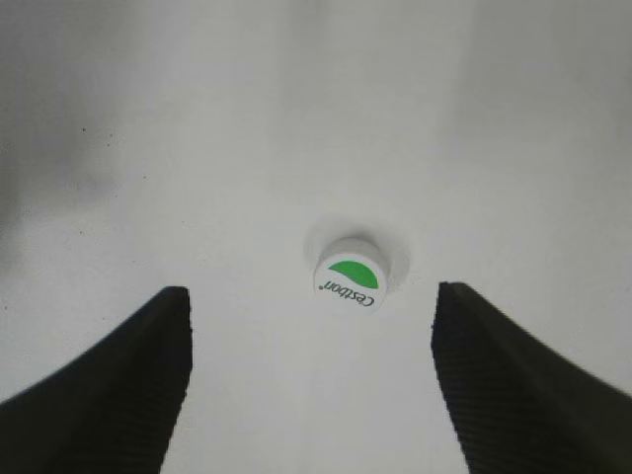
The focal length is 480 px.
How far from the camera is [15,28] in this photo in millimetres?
184

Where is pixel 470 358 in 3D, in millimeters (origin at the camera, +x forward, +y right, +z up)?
(97, 30, -28)

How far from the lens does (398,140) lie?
0.171m

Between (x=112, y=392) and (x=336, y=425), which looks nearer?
(x=112, y=392)

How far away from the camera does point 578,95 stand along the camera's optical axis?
0.156 metres

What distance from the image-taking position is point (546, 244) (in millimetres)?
174

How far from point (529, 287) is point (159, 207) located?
0.490 ft

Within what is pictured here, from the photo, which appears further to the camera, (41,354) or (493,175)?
(41,354)

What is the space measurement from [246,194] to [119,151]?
0.054 m

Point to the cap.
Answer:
(349, 276)

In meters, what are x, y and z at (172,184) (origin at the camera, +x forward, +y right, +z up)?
(0.197, -0.059, 0.014)

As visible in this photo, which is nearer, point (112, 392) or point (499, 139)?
point (112, 392)

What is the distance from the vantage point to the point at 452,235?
0.180m

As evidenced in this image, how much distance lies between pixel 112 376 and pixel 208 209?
12.3 cm

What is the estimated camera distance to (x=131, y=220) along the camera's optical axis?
20.7cm

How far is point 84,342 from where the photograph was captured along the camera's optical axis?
0.778 feet

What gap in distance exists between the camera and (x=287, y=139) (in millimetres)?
180

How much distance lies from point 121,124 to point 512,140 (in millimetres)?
146
